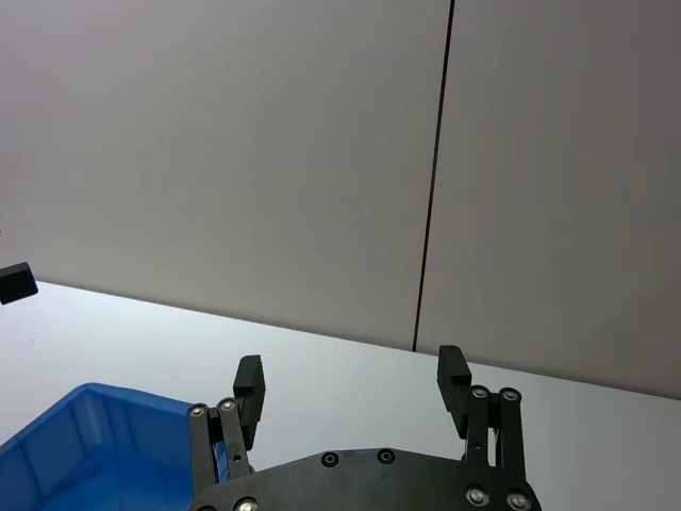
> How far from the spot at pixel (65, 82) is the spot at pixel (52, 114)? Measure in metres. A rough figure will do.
0.06
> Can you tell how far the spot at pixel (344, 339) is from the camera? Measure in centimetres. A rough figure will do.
61
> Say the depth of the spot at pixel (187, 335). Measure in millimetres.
597
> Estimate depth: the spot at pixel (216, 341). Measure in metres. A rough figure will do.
0.59
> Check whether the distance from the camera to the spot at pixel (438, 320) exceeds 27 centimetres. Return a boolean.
True
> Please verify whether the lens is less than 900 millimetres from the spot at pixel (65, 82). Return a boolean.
True
